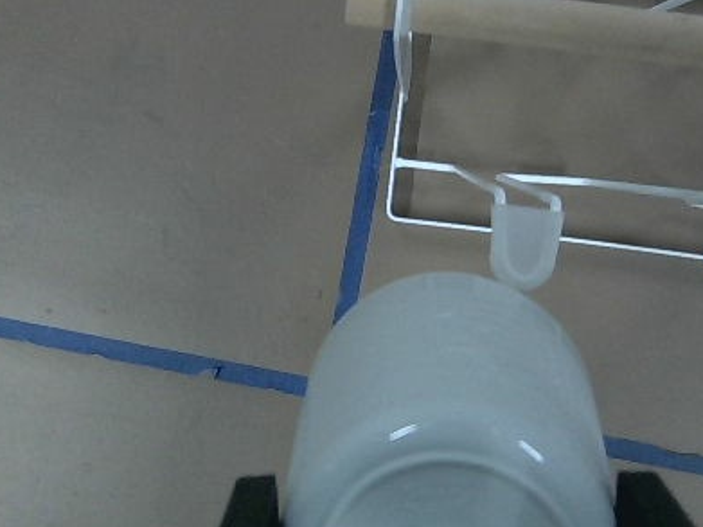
> What's the distance to the spot at pixel (254,310) from the camera position?
41.1 cm
> Give an estimate of the distance between the spot at pixel (22,171) and the spot at pixel (455,222).
21.4 cm
> how far the spot at pixel (592,171) from the spot at pixel (213,441)
22.5 cm
> Please tell me the depth of the spot at pixel (22,171) as seen from the camera.
41.5 cm
> How far would I have to move to get from the spot at pixel (254,310) to the spot at pixel (392,272) in a straight line?
7.0 cm
> What's the depth to the spot at pixel (90,401)?
42.2 cm
